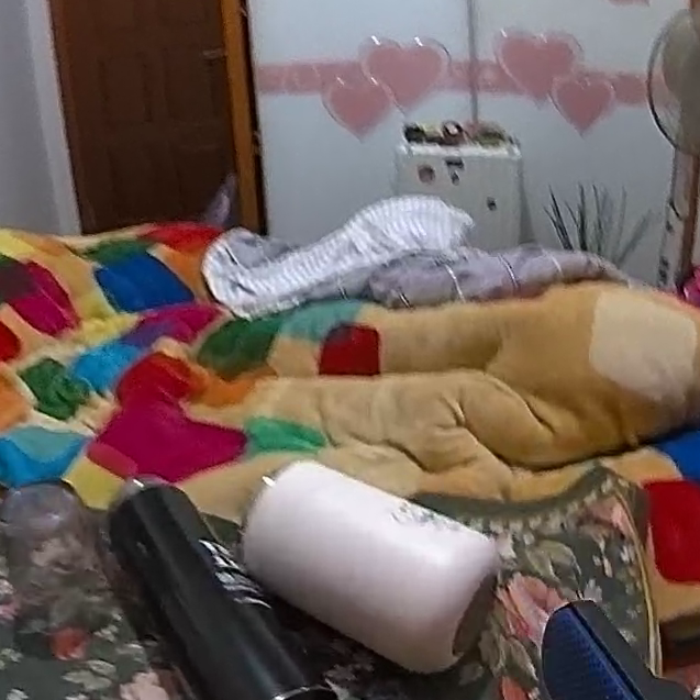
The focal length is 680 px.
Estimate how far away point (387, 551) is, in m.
0.344
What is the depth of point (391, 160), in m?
2.076
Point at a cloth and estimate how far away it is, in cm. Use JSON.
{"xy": [257, 275], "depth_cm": 111.3}
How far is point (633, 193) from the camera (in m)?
1.918
